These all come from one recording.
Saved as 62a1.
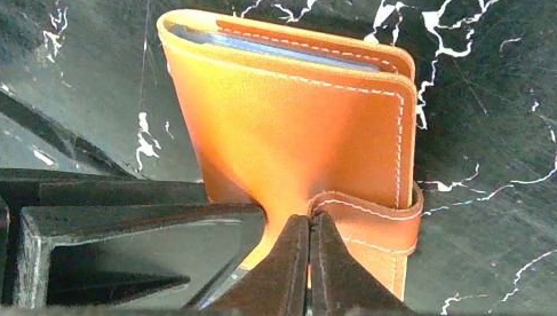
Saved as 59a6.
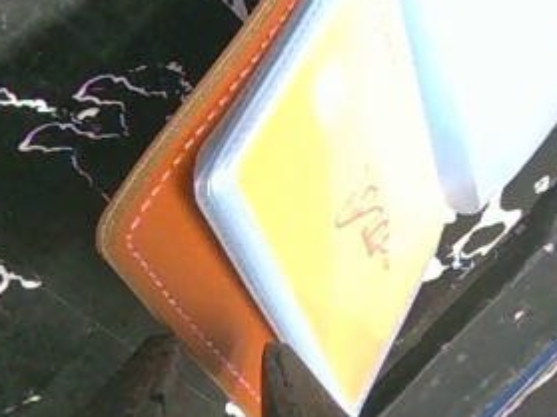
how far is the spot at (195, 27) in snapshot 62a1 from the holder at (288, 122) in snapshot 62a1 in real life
Estimated: 0.036 m.

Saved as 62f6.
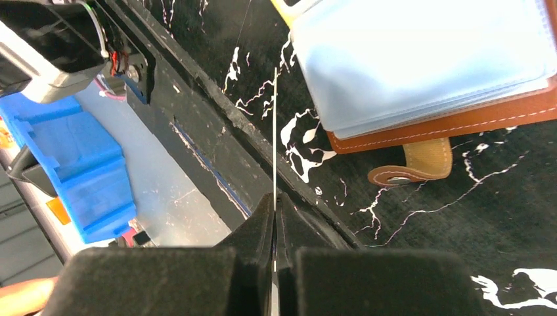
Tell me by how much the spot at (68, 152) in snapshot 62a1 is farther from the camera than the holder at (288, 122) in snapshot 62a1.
About 0.129 m further away.

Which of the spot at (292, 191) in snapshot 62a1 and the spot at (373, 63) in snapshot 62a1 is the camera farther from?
The spot at (292, 191) in snapshot 62a1, it's more distant.

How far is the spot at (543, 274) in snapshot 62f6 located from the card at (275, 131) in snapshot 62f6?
Roughly 0.164 m in a straight line.

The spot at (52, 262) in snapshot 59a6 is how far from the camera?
0.168 m.

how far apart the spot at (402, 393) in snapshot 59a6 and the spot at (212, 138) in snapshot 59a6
Roughly 0.190 m in a straight line.

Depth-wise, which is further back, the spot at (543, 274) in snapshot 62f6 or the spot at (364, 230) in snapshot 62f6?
I'd go with the spot at (364, 230) in snapshot 62f6.

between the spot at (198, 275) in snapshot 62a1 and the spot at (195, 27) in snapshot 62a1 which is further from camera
The spot at (198, 275) in snapshot 62a1 is further away.

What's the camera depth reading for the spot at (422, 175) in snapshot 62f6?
Around 0.145 m.

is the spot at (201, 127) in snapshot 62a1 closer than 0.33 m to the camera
Yes.

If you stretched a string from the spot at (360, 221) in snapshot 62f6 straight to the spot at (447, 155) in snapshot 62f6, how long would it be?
The distance is about 0.077 m.

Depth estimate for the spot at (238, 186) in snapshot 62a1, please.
I'd estimate 0.168 m.

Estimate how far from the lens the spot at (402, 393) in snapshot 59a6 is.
I'd estimate 0.296 m.

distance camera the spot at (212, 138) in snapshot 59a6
The depth is 0.129 m.

